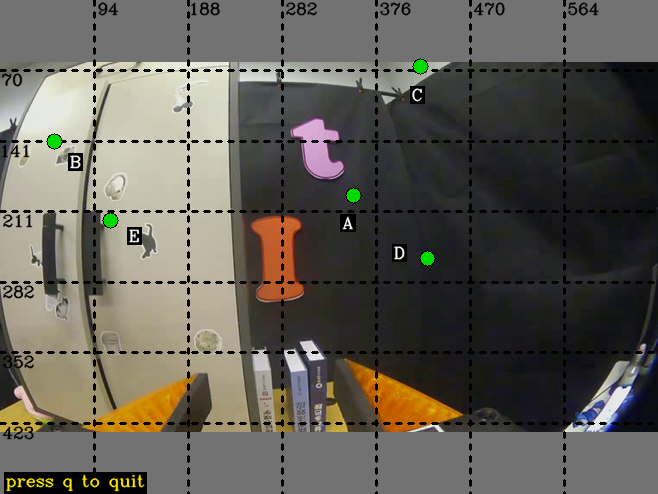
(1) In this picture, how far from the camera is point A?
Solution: 39.6 inches
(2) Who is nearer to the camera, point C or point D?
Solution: point D
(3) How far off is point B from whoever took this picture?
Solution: 11.5 inches
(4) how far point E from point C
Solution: 83.8 inches
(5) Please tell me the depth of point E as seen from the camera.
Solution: 12.6 inches
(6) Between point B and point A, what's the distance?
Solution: 37.1 inches
